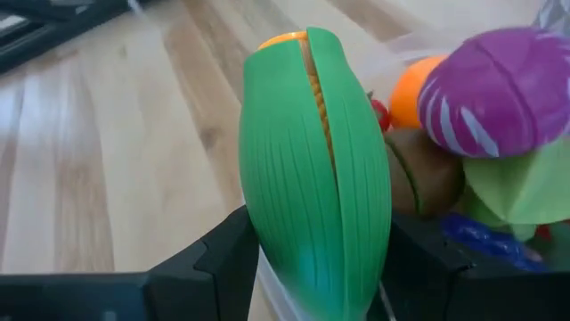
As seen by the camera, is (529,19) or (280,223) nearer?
(280,223)

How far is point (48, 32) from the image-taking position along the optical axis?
376 millimetres

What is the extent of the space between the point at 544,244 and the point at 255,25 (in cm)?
29.7

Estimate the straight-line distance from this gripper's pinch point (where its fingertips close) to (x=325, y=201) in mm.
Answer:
38

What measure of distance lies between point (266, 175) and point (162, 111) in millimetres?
227

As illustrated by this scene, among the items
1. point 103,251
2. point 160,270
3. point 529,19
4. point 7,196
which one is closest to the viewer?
point 160,270

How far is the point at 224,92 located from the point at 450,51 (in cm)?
19.2

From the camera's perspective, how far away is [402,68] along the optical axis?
0.23 meters

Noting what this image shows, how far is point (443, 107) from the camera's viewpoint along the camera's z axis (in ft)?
0.38

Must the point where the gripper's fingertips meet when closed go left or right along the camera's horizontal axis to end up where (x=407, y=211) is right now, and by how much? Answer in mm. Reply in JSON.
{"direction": "right", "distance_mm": 43}

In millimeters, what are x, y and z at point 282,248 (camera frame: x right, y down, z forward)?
(-1, 24, 79)

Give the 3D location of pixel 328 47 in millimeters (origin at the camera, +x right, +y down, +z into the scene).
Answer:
(12, -34, 85)

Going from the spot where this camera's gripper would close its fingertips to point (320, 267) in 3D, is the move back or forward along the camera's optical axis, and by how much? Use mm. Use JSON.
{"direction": "back", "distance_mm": 34}

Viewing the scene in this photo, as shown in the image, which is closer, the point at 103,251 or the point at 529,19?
the point at 103,251

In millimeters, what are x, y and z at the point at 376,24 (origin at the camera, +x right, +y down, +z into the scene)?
(84, -127, 266)

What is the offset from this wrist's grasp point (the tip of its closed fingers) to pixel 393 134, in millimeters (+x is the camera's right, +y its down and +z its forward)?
(42, -32, 33)

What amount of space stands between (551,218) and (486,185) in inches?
0.89

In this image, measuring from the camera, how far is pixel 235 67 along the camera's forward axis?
0.916 feet

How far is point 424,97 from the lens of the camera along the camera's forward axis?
0.13 meters

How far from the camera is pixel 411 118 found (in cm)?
15.9

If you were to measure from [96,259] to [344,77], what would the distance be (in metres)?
0.21

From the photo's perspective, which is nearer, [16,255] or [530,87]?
[530,87]

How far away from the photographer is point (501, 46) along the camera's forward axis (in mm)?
109

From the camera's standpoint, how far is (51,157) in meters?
0.27

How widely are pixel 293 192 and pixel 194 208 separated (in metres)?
0.15

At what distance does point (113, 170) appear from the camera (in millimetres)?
244

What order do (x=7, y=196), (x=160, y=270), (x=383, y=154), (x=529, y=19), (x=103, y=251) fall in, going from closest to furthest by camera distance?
(x=160, y=270) → (x=383, y=154) → (x=103, y=251) → (x=529, y=19) → (x=7, y=196)
